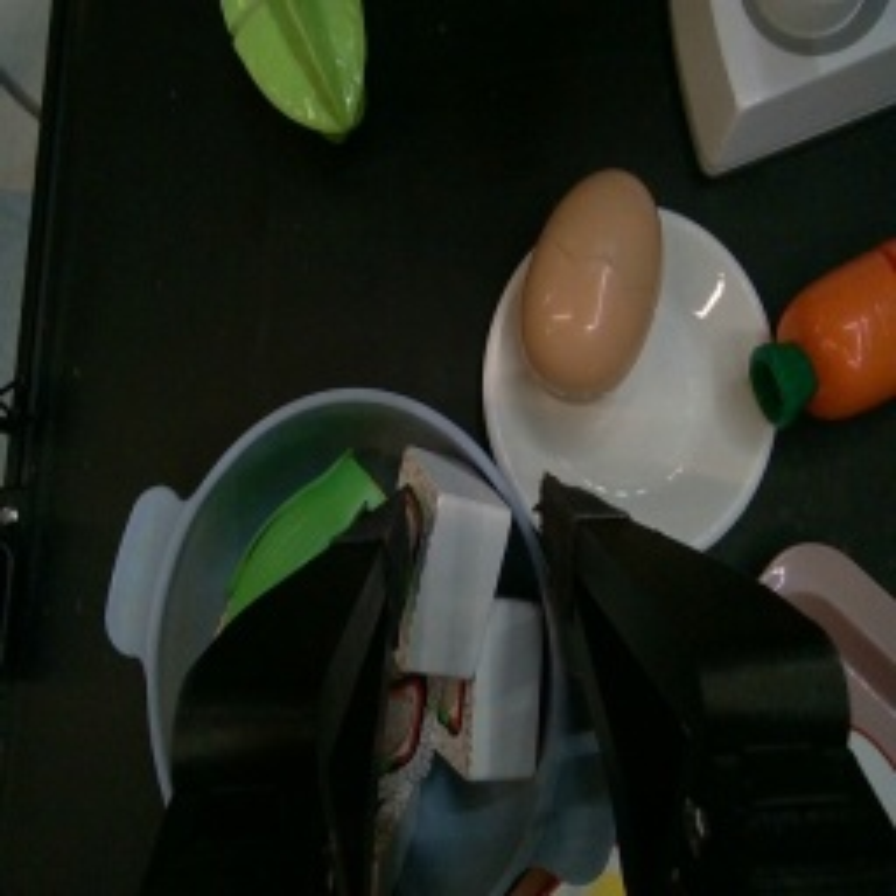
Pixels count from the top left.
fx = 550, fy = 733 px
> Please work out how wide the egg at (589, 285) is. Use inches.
1.5 in wide.
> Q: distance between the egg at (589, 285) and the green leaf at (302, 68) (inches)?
About 5.0 in, straight-line.
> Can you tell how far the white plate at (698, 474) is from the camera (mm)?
Roughly 186 mm from the viewpoint.
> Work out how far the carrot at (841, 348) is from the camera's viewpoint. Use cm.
The camera is 16.1 cm from the carrot at (841, 348).
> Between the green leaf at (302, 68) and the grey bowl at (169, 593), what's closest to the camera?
Should be the grey bowl.
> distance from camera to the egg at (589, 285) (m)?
The camera is 0.165 m from the egg at (589, 285).
